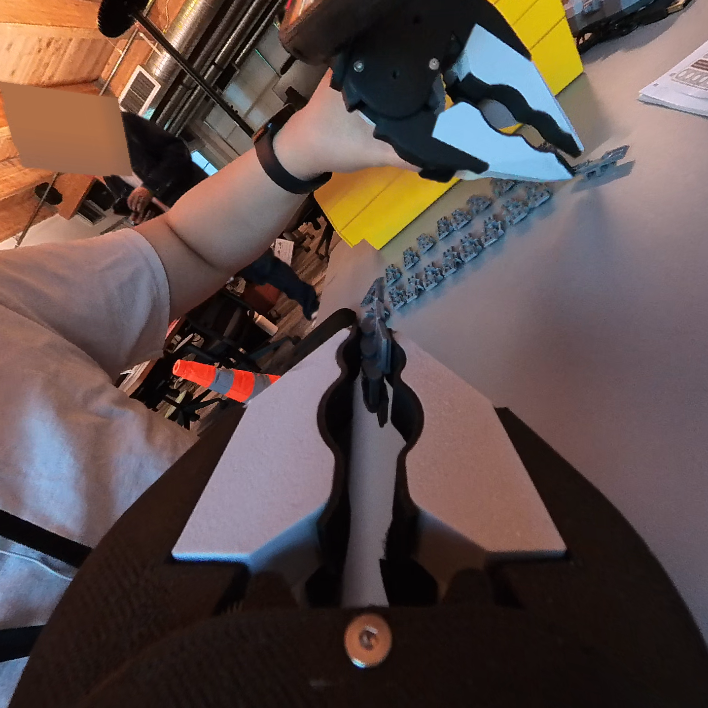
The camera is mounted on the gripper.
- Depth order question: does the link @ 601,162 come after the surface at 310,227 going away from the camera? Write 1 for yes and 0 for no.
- 0
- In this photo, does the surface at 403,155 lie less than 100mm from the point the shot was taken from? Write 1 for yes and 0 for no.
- 0
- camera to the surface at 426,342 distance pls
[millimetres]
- 286mm
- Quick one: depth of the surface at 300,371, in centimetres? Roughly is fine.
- 11cm
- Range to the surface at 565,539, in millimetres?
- 63mm
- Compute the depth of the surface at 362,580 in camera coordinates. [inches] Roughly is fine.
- 8in
